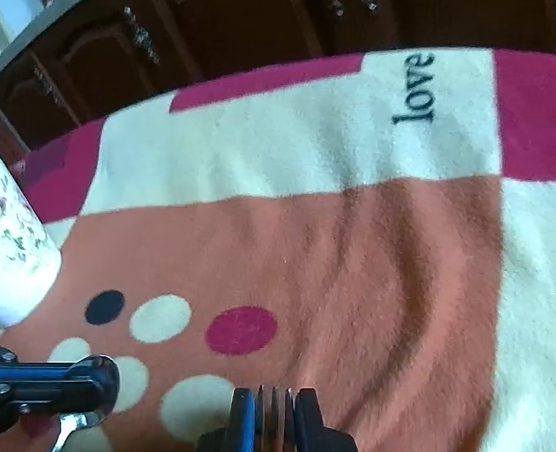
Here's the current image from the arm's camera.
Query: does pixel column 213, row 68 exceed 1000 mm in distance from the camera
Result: Nope
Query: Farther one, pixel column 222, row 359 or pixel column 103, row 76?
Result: pixel column 103, row 76
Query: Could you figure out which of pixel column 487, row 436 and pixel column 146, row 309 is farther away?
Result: pixel column 146, row 309
